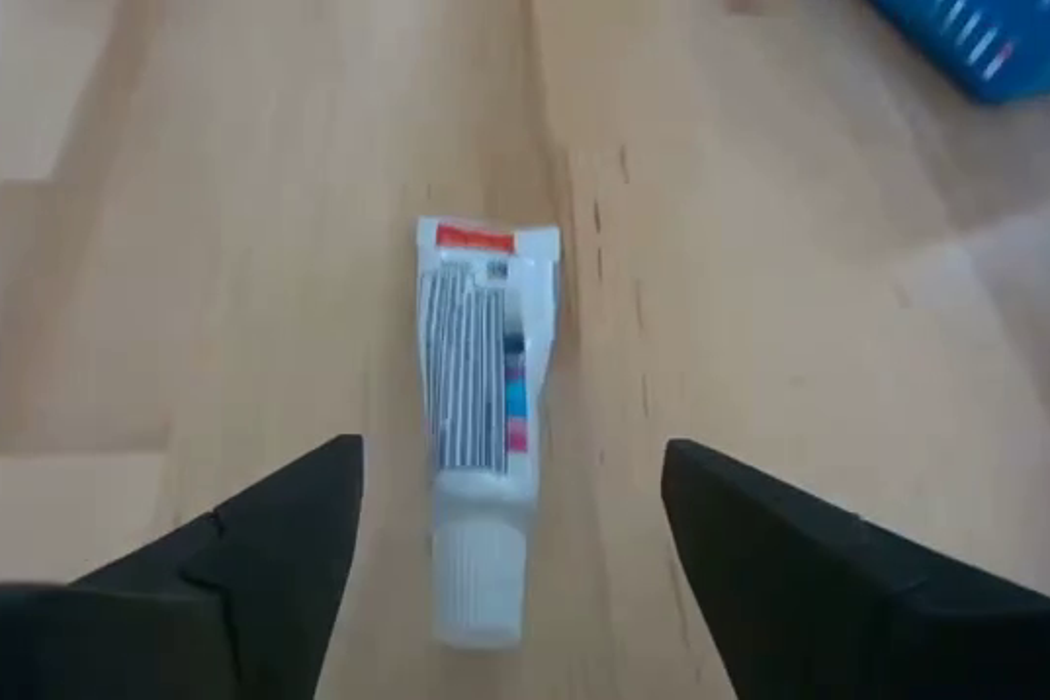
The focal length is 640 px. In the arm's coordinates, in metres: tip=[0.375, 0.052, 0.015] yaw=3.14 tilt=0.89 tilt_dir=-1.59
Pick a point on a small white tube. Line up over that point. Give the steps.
Small white tube: pixel (485, 268)
Going straight down, the gripper lands at: (523, 475)
Gap right in the image ≈ -0.006 m
Gap up in the image ≈ 0.055 m
Image right, in the arm's axes = (cos(yaw), sin(yaw)) = (cos(3.14), sin(3.14)) = (-1.000, 0.002)
Image up, in the arm's axes = (-sin(yaw), cos(yaw)) = (-0.002, -1.000)
Move = gap right · image right + gap up · image up = -0.006 · (-1.000, 0.002) + 0.055 · (-0.002, -1.000) = (0.006, -0.055) m
New position = tip + move = (0.375, 0.052) + (0.006, -0.055) = (0.381, -0.003) m
Distance to move = √(0.006² + (-0.055)²) = 0.055 m
Already lined up (within 0.02 m)? 0.055 ≥ 0.02, so no
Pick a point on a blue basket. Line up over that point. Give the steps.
Blue basket: pixel (1011, 43)
Going straight down, the gripper lands at: (523, 475)
Gap right in the image ≈ 0.148 m
Gap up in the image ≈ 0.131 m
Image right, in the arm's axes = (cos(yaw), sin(yaw)) = (cos(3.14), sin(3.14)) = (-1.000, 0.002)
Image up, in the arm's axes = (-sin(yaw), cos(yaw)) = (-0.002, -1.000)
Move = gap right · image right + gap up · image up = 0.148 · (-1.000, 0.002) + 0.131 · (-0.002, -1.000) = (-0.148, -0.131) m
New position = tip + move = (0.375, 0.052) + (-0.148, -0.131) = (0.227, -0.079) m
Distance to move = √((-0.148)² + (-0.131)²) = 0.198 m
Already lined up (within 0.02 m)? 0.198 ≥ 0.02, so no
